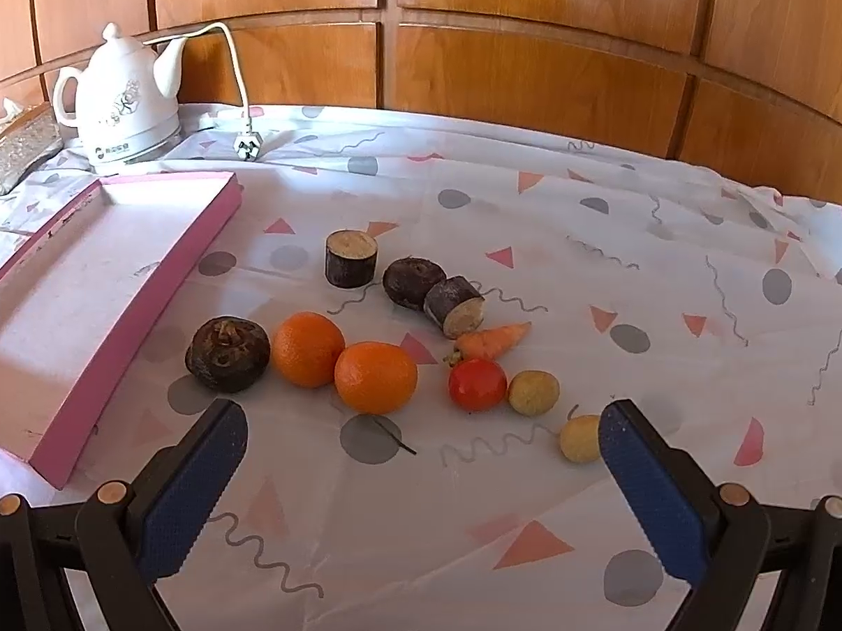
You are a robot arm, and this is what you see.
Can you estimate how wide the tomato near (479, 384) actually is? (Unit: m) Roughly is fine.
0.03 metres wide.
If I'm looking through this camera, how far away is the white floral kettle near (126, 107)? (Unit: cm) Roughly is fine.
41 centimetres, roughly.
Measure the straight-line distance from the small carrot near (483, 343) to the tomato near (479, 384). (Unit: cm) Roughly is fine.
Roughly 3 centimetres in a straight line.
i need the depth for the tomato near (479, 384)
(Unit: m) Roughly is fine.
Maybe 0.21 metres.
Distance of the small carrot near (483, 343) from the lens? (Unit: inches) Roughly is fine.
Somewhere near 9 inches.
